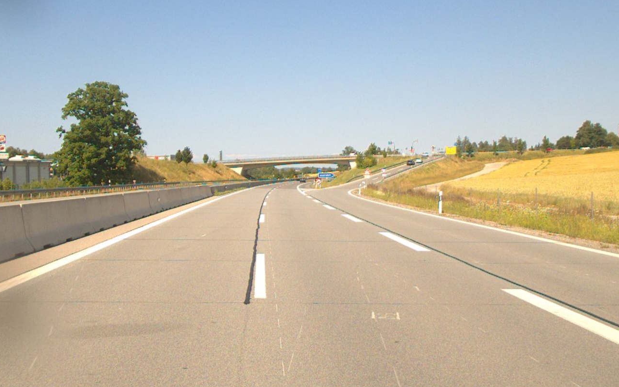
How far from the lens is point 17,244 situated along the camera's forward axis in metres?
15.6

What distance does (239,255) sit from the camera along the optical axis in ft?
50.5

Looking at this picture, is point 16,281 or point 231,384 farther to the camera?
point 16,281

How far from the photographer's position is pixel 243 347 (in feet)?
23.3

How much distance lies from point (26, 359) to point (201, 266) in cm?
717

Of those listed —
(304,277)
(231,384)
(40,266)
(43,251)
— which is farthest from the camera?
(43,251)

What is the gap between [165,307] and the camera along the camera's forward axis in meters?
9.15

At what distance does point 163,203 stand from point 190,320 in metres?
30.9

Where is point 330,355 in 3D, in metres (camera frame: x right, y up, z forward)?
(0.18, -1.35, 6.79)

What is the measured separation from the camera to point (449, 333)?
779cm

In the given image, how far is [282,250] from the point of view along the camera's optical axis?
16.9 metres

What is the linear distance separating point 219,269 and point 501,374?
750cm

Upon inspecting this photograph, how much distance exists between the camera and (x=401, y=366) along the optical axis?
6.43 meters

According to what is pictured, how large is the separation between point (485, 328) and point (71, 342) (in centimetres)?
415

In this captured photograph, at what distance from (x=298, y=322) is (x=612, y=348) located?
3.10m

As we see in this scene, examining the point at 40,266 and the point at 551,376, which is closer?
the point at 551,376

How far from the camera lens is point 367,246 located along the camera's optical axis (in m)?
18.0

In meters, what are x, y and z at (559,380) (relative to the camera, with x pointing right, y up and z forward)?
(1.92, -1.37, 6.07)

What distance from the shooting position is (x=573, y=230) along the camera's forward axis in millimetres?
24819

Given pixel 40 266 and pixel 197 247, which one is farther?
pixel 197 247

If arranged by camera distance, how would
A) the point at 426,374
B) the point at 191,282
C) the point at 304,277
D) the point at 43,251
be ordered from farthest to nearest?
1. the point at 43,251
2. the point at 304,277
3. the point at 191,282
4. the point at 426,374

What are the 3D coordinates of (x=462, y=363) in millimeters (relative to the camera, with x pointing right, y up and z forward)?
(1290, -1368, 6645)

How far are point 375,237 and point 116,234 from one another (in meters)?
7.06
